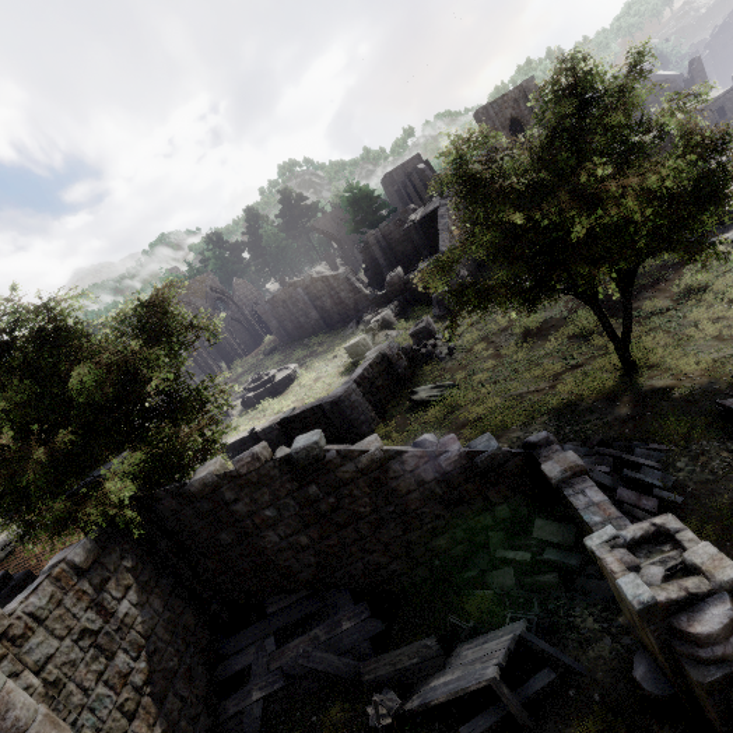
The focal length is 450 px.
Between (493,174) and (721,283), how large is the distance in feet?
34.8

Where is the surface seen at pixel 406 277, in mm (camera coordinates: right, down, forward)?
(3453, -7442, 38102)

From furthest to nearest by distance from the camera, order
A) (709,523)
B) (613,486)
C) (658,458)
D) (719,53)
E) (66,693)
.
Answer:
(719,53) → (658,458) → (613,486) → (709,523) → (66,693)

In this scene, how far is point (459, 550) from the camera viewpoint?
35.4 feet

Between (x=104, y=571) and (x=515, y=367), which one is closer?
(x=104, y=571)

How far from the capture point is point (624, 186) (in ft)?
35.3

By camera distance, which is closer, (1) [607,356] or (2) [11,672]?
(2) [11,672]

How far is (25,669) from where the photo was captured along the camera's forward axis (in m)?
6.71

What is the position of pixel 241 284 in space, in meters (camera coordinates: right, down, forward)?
(-14.37, -9.40, 53.49)

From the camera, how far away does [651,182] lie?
10352 mm

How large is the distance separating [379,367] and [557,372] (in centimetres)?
883

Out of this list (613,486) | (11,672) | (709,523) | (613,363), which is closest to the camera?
(11,672)

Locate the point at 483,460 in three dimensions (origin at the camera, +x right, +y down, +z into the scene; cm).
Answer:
(274, 221, 1019)

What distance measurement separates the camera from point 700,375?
13158 millimetres

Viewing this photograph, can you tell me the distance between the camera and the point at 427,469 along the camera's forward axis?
10.3 metres

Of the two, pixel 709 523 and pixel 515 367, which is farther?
pixel 515 367

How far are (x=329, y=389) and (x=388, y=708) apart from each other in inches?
827

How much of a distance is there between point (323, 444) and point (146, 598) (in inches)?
194

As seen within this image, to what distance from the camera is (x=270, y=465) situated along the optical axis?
404 inches

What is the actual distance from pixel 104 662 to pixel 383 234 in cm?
4413

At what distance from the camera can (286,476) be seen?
1031 cm

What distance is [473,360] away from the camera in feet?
75.9

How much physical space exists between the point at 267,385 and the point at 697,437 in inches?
1050
